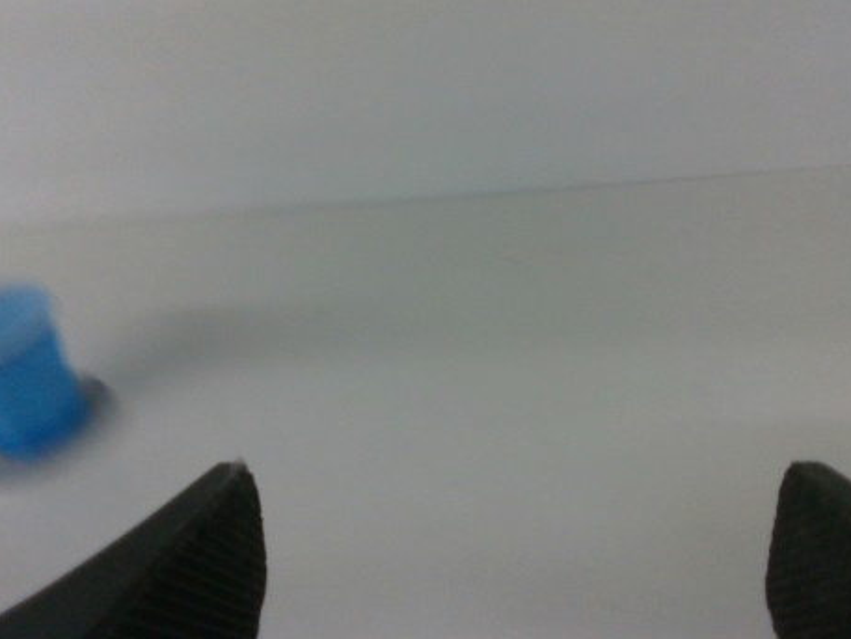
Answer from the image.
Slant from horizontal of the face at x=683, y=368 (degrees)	0 deg
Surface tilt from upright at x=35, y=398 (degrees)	1 deg
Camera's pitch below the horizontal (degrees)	35 deg
